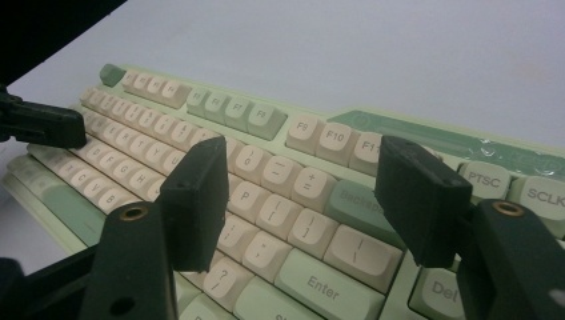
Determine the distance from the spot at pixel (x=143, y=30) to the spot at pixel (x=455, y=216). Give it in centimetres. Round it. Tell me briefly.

Estimated: 44 centimetres.

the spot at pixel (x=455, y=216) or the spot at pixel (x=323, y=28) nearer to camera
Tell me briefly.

Going with the spot at pixel (x=455, y=216).

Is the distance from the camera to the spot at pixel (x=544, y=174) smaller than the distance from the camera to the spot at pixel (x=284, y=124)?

Yes

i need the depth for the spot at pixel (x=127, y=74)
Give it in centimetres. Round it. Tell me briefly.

I'd say 24 centimetres.

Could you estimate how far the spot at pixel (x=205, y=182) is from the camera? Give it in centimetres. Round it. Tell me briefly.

About 8 centimetres.

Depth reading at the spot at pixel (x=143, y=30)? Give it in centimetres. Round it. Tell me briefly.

Approximately 39 centimetres.

